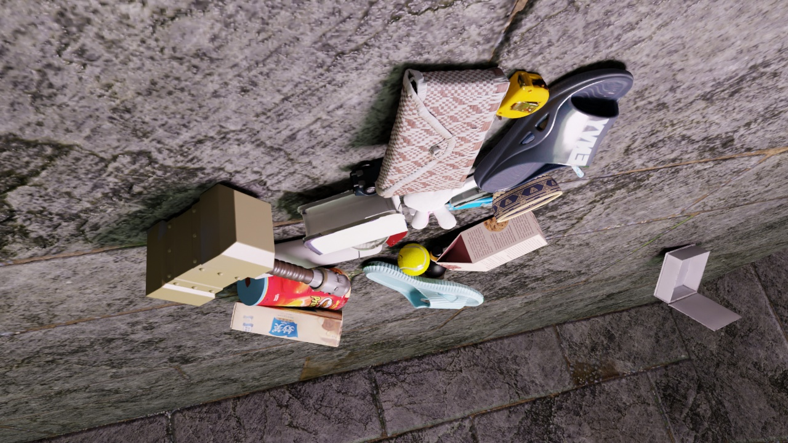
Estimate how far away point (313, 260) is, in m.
0.946
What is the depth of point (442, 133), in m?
0.642
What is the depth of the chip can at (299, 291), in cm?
108.1
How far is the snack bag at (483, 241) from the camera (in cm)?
113.8
